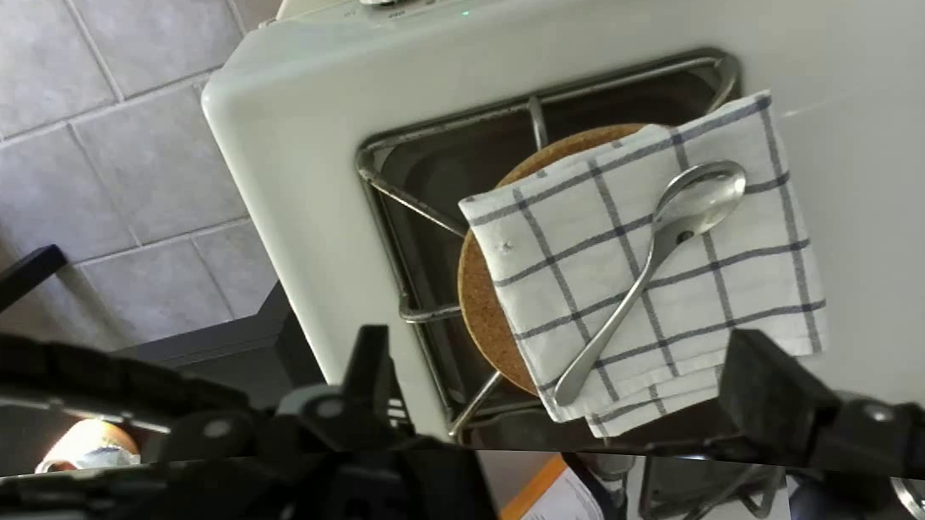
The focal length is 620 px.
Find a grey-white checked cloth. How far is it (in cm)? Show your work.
Location: (559, 224)
Edges: (511, 327), (799, 213)
Size in pixels = √((799 − 511)² + (327 − 213)²) = 310 px
Actual size ≈ 15.5 cm
Distance from the camera = focal length × actual size ÷ size in pixels = 620 × 15.5 ÷ 310 = 31.0 cm
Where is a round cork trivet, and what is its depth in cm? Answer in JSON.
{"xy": [481, 309], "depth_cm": 36.4}
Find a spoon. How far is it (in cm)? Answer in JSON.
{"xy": [706, 189], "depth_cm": 28.7}
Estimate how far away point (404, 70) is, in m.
0.343
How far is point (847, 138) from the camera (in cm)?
34.8
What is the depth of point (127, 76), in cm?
127.2
